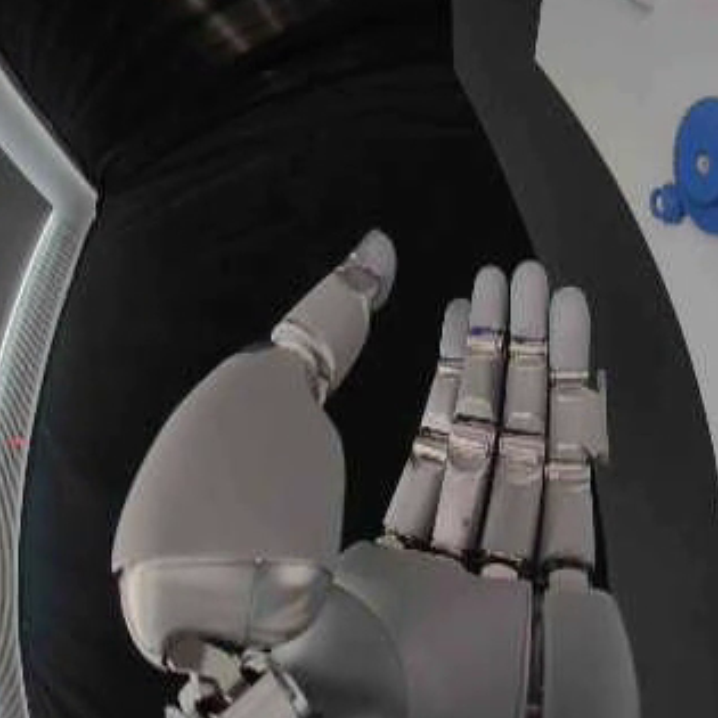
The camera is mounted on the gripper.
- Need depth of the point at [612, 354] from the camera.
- approximately 0.248 m
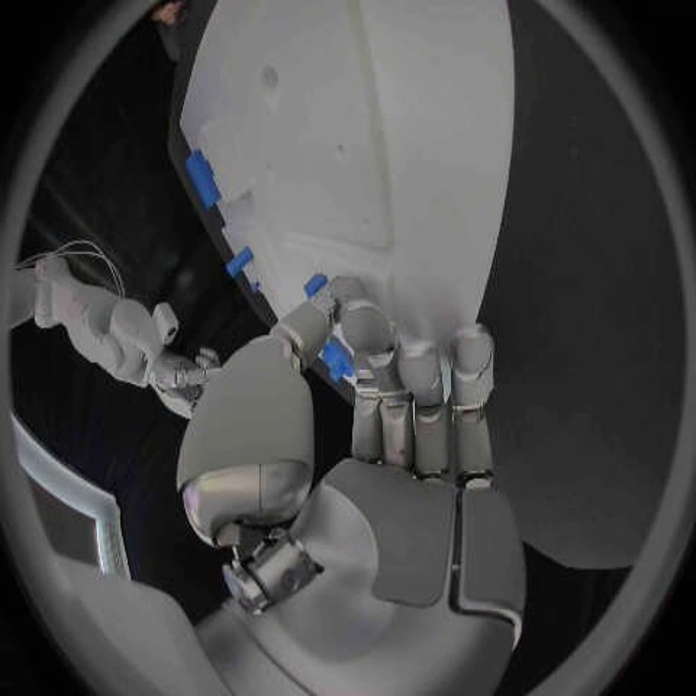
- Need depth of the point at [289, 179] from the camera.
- approximately 0.108 m
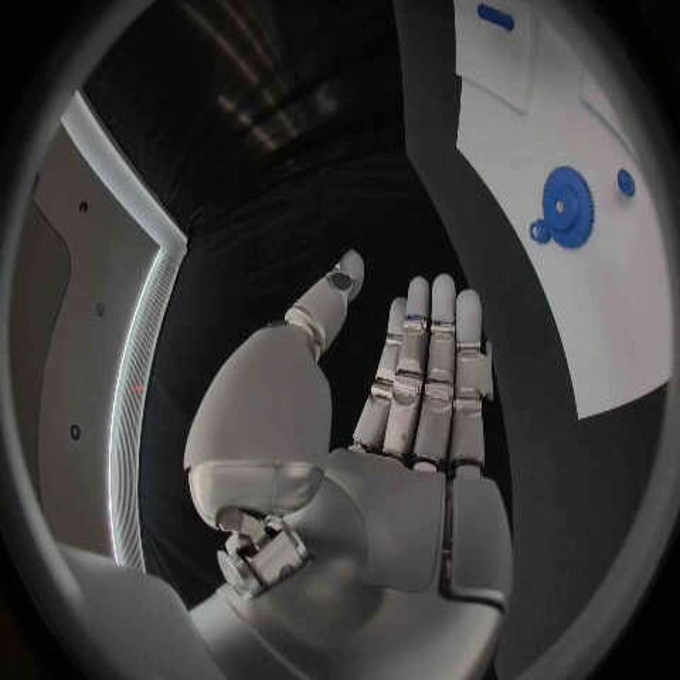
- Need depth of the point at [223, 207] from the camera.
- approximately 1.099 m
